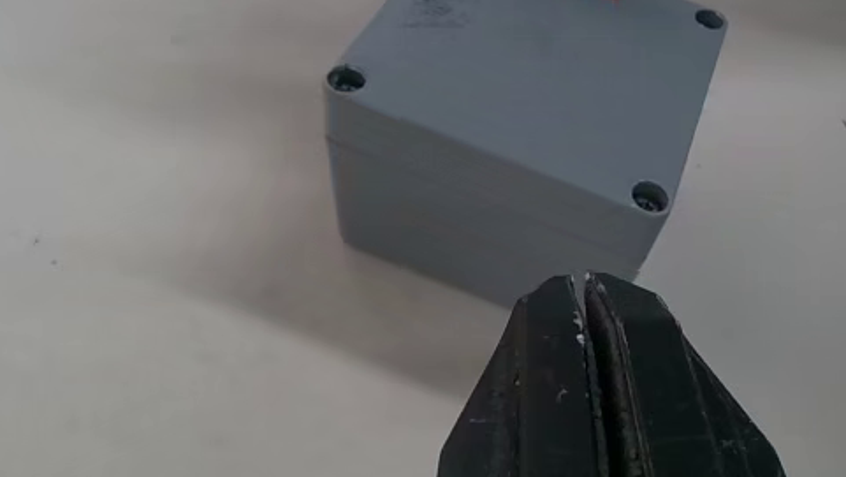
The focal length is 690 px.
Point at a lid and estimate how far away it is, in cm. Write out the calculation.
Position in the image: (532, 51)
Edges: (386, 2), (698, 118)
Size in pixels = √((698 − 386)² + (118 − 2)²) = 333 px
Physical size ≈ 7.5 cm
Distance = focal length × physical size / size in pixels = 690 × 7.5 / 333 = 15.5 cm
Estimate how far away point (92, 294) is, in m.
0.162
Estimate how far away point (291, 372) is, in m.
0.160
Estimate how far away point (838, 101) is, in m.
0.247
